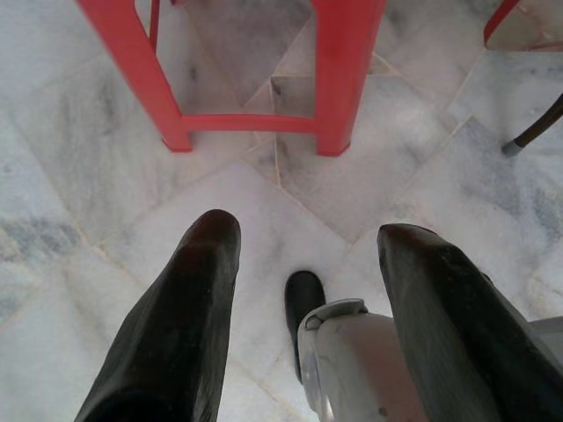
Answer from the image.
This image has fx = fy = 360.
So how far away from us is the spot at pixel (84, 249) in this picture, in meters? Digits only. 0.64
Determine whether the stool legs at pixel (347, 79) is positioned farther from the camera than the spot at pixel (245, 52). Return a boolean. false
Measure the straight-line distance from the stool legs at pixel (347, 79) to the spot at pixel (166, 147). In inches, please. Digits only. 15
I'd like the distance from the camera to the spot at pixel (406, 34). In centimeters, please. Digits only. 68
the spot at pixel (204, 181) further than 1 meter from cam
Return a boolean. false
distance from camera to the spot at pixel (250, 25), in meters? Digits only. 0.68
